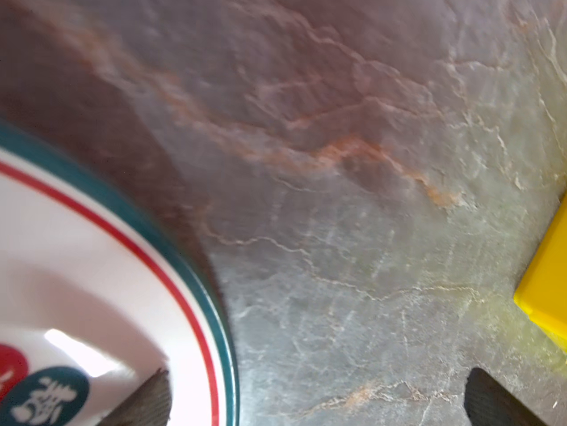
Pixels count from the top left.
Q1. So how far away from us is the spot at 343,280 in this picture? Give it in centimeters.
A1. 12.5 cm

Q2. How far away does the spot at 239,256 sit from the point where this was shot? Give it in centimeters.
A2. 10.5 cm

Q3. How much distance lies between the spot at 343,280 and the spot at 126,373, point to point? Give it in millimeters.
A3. 80 mm

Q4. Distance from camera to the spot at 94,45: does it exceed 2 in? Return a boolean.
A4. True

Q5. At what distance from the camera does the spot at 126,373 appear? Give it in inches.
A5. 3.7 in

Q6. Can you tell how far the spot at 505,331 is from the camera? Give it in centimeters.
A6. 19.2 cm

